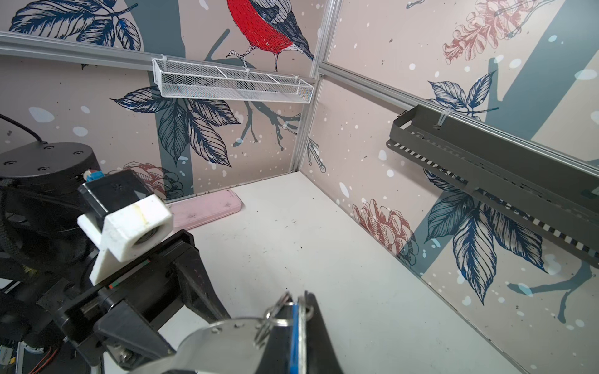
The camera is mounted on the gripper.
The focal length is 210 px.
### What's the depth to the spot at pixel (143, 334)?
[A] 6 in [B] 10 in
[A]

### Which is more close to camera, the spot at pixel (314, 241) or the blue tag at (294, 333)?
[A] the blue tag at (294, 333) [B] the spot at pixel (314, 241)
[A]

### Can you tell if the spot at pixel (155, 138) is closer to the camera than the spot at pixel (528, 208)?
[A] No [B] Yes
[A]

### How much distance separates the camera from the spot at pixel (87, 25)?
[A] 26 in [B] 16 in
[B]

